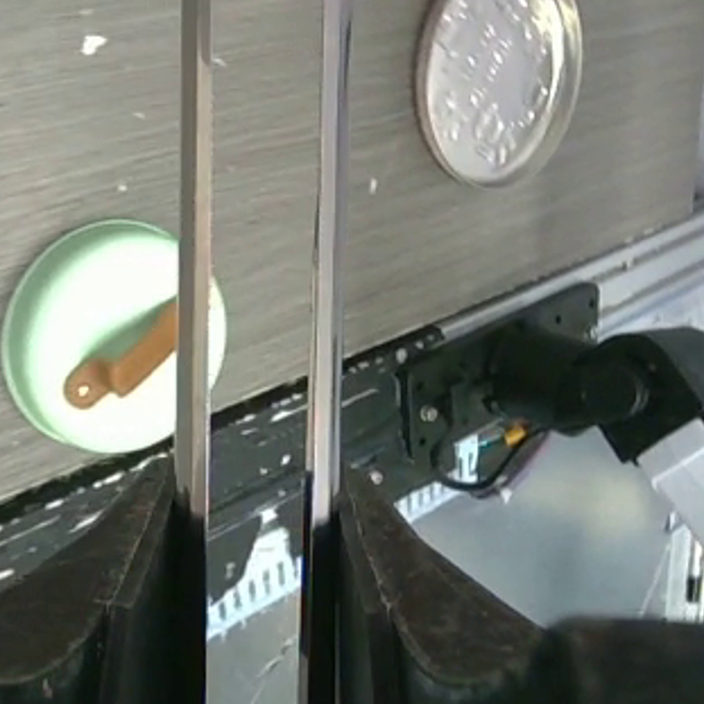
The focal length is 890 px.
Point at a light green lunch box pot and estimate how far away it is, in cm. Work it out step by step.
Pixel: (96, 290)
Endpoints: (1, 335), (143, 337)
Span in the image = sqrt((143 - 1)^2 + (337 - 335)^2) = 142 px
Real span ≈ 6.2 cm
Distance from the camera = focal length * real span / span in the image = 890 * 6.2 / 142 = 38.9 cm
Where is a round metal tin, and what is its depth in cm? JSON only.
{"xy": [499, 57], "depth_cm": 53.2}
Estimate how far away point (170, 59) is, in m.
0.405
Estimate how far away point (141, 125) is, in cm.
40.6
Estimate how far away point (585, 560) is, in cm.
76.6
